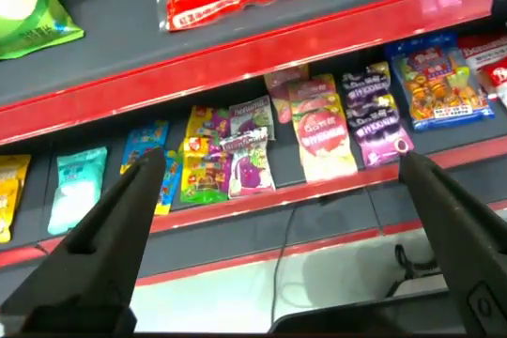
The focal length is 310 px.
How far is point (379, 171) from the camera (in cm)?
65.3
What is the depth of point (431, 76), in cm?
67.2
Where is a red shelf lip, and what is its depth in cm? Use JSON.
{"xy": [299, 43], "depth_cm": 30.5}
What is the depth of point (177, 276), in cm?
102.8
